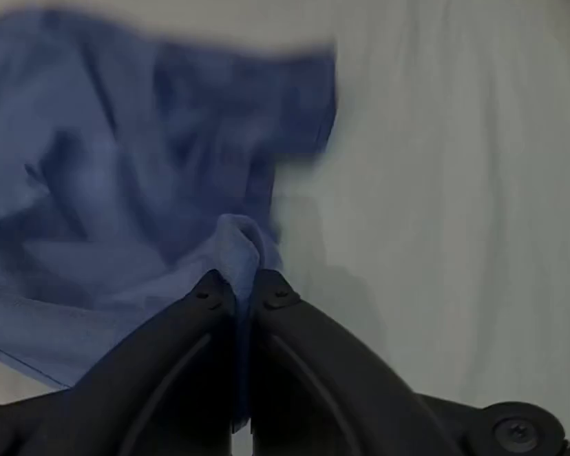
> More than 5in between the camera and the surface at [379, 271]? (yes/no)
yes
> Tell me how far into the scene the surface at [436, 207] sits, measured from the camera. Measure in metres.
0.263m
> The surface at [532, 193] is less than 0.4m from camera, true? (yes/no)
yes
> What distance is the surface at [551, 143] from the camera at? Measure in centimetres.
30.1cm
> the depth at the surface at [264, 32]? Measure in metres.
0.311m
